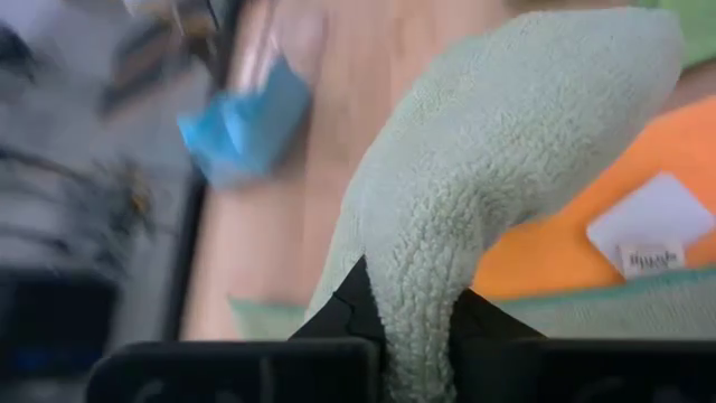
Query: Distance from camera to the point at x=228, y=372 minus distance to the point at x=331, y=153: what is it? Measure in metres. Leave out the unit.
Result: -0.32
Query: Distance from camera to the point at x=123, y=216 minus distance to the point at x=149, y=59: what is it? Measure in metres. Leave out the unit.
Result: -0.59
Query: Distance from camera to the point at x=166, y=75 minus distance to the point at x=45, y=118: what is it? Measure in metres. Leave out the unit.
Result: -1.17
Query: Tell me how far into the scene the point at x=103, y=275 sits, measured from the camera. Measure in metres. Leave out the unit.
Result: 2.21
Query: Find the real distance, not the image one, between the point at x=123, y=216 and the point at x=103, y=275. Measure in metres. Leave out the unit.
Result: 0.40
